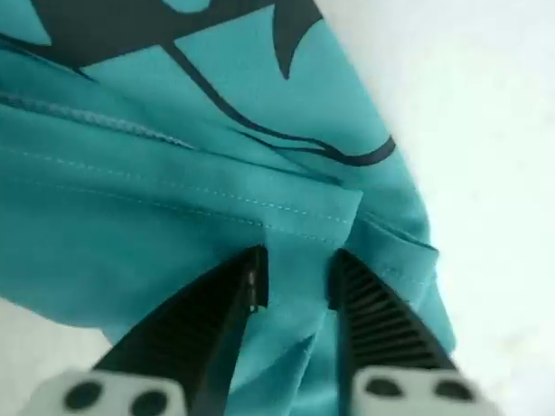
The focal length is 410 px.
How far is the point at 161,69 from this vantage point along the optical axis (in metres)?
0.11

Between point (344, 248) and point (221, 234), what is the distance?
0.134 ft

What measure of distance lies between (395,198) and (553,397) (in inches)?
4.66

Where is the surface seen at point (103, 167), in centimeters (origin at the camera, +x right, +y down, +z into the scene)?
(-5.1, -1.2, 12.0)

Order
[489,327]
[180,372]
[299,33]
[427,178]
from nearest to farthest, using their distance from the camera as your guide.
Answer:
[180,372] → [299,33] → [427,178] → [489,327]

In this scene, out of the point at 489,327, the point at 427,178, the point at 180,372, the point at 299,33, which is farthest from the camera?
the point at 489,327

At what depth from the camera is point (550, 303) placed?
149 mm

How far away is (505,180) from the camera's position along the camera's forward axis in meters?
0.13

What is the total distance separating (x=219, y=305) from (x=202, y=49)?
0.07m

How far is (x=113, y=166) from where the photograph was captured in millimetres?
120

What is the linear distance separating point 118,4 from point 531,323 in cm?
17.3

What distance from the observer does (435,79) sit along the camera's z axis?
120 millimetres

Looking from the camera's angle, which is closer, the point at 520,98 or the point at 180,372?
the point at 180,372

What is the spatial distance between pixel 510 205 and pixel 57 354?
17.1 cm

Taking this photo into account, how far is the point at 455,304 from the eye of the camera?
14.9cm

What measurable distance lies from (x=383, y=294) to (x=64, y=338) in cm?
11.9

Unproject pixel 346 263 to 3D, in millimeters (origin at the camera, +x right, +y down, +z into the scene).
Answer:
(21, 17, 123)

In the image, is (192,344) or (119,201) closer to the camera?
(192,344)

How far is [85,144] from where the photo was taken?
118 mm

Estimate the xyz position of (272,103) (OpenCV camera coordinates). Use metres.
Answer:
(-0.001, -0.029, 0.115)

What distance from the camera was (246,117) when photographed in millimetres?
116

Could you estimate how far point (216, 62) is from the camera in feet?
0.36

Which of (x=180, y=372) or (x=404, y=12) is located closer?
(x=180, y=372)
